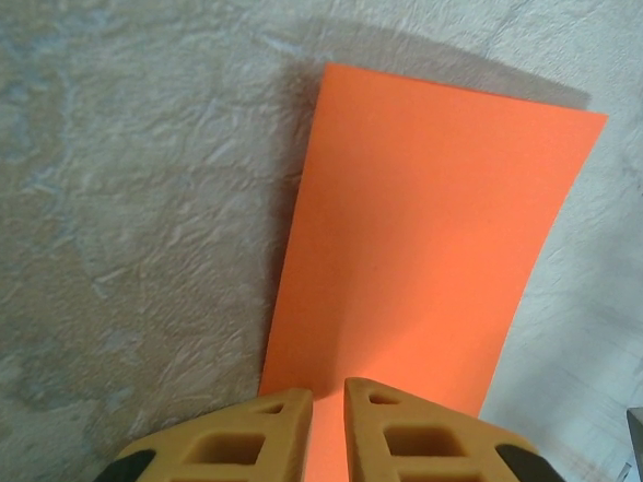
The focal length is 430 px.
Would you say the spot at pixel column 517, row 334 is behind the orange sheet at column 430, row 257, depth-wise, from the camera's view? (Y/N) Y
Would you say the spot at pixel column 582, row 36 is behind the spot at pixel column 367, row 138, depth-wise, from the camera's view? (Y/N) Y
Would you say the spot at pixel column 609, row 144 is behind the spot at pixel column 434, row 21, depth-wise, from the camera's view? (Y/N) Y
